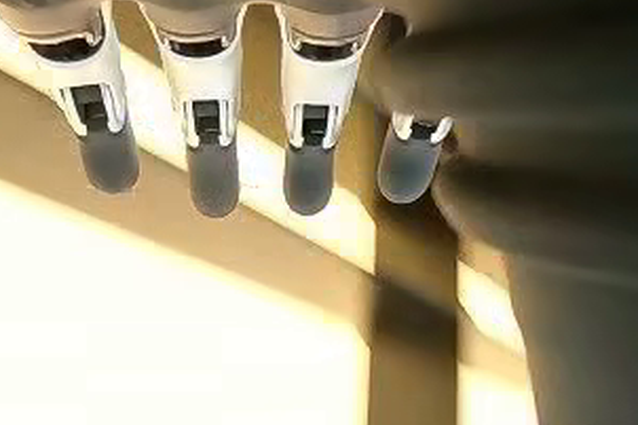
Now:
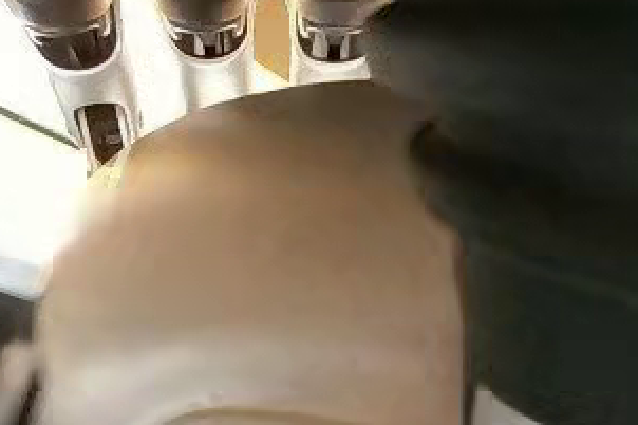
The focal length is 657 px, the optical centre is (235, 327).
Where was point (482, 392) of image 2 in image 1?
on the gripper
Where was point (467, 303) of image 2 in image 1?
on the gripper
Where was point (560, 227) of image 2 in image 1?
on the gripper
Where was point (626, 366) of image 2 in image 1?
on the gripper
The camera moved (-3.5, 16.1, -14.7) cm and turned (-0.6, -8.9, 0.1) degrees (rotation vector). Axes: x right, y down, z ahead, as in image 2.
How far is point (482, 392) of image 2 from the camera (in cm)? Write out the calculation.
Same point in image 1: it moves with the camera, so can't triangulate
Estimated depth ≈ 7.7 cm
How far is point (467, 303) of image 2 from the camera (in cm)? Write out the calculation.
Same point in image 1: it moves with the camera, so can't triangulate
Estimated depth ≈ 7.3 cm
